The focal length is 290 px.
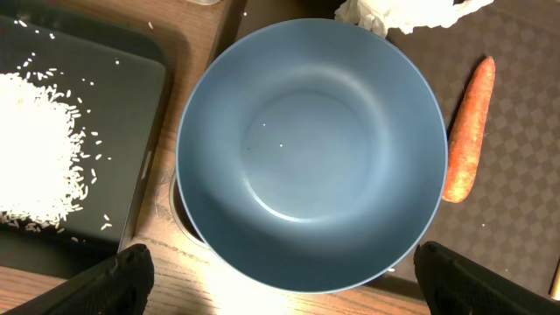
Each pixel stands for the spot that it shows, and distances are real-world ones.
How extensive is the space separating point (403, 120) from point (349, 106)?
0.154ft

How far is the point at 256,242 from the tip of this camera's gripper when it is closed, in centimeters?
14.7

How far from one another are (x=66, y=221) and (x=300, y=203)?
0.20m

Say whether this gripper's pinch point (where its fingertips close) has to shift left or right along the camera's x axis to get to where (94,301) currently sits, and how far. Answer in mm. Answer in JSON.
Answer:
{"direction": "left", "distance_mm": 44}

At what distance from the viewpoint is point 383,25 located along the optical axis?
0.24 metres

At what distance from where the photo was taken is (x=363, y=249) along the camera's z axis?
0.23 meters

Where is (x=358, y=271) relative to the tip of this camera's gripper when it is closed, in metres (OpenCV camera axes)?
(0.059, 0.054, 0.123)

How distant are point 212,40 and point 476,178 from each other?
27.7cm

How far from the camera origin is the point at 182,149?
7.83 inches

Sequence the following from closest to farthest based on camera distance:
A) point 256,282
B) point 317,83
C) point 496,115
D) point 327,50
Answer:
point 256,282, point 327,50, point 317,83, point 496,115

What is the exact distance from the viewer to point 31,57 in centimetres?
22.7

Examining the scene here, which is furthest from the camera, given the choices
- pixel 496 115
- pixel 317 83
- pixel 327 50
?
pixel 496 115

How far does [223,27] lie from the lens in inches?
9.31

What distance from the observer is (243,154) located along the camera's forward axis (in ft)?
0.80

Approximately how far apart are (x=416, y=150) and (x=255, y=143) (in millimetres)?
133

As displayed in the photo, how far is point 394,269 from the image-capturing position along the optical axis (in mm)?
268

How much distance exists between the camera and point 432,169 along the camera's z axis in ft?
0.72

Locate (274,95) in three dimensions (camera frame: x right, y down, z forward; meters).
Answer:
(-0.007, -0.053, 0.244)

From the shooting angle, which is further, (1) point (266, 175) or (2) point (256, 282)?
(1) point (266, 175)

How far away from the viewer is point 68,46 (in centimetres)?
23.0

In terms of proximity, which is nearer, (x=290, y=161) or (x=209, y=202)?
(x=209, y=202)

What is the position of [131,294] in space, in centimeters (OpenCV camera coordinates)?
(-4.5, 4.0, 8.3)

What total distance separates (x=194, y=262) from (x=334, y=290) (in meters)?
0.12

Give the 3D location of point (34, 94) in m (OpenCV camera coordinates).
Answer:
(-0.202, -0.052, 0.229)

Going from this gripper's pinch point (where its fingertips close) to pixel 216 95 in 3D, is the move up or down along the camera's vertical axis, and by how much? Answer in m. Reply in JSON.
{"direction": "up", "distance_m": 0.080}

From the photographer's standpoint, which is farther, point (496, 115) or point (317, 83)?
point (496, 115)

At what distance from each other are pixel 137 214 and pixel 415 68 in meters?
0.25
